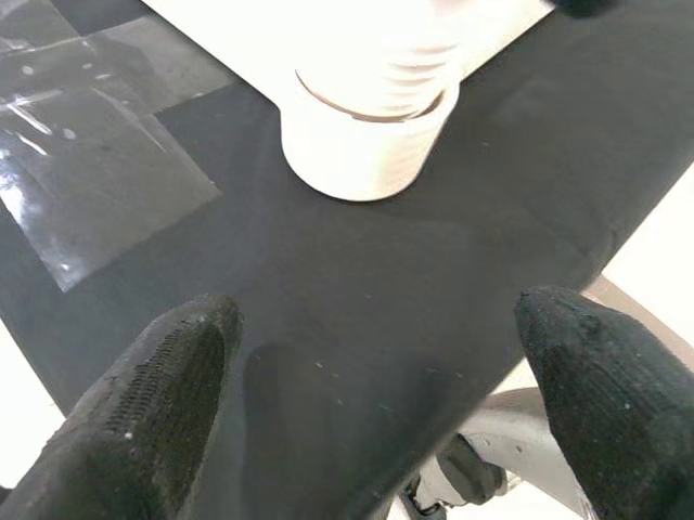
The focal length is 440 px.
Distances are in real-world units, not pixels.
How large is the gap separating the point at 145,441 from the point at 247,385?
3.29 inches

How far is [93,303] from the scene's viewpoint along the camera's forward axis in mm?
154

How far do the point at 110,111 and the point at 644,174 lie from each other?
0.863 ft

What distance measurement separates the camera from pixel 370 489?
132mm

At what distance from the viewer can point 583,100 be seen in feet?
0.784

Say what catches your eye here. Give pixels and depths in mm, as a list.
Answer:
- round corner socket (369,120): 141 mm

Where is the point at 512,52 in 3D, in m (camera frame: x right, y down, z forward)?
(0.093, -0.119, 0.251)

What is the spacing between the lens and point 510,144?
0.217 m

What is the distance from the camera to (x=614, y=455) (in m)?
0.066

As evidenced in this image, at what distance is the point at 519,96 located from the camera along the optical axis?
0.769ft

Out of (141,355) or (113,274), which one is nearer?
(141,355)

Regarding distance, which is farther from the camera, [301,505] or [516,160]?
[516,160]

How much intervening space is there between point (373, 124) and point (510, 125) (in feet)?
0.380

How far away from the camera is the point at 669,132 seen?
0.768 ft

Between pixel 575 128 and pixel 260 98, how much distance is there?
0.162m

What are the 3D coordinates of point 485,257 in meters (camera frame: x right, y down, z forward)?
(0.056, 0.000, 0.183)

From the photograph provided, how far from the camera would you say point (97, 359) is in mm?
144

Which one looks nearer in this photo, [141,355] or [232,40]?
[141,355]
